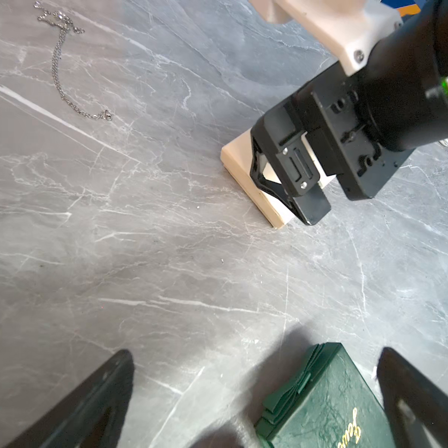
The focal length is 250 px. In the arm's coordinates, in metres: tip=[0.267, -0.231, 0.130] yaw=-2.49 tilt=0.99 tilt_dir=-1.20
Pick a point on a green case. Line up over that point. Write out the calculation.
Green case: at (323, 411)
Where the gripper would land: (197, 358)
Gap right in the picture ≈ 0.084 m
Gap up in the picture ≈ -0.031 m
Picture right, in the arm's axes = (cos(yaw), sin(yaw)) = (cos(-2.49), sin(-2.49)) = (-0.795, -0.606)
Picture up, in the arm's axes = (-sin(yaw), cos(yaw)) = (0.606, -0.795)
Move = gap right * picture right + gap up * picture up = 0.084 * (-0.795, -0.606) + (-0.031) * (0.606, -0.795) = (-0.086, -0.026) m
New position = tip + move = (0.267, -0.231) + (-0.086, -0.026) = (0.181, -0.257) m
Length of the move = sqrt((-0.086)^2 + (-0.026)^2) = 0.090 m
Lined up already (within 0.02 m)? 0.090 >= 0.02, so no
